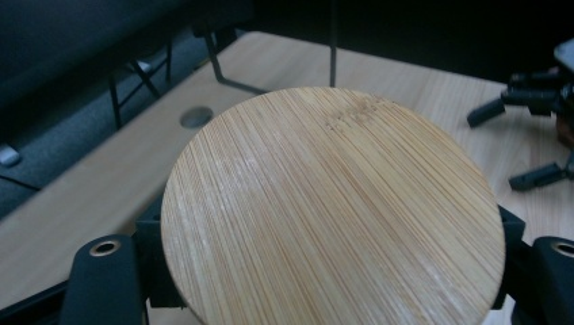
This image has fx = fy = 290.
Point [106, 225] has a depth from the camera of 32.9 centimeters.
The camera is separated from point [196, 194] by 7.2 centimeters.
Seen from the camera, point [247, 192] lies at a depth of 7.2 centimeters.
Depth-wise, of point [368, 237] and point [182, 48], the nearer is point [368, 237].
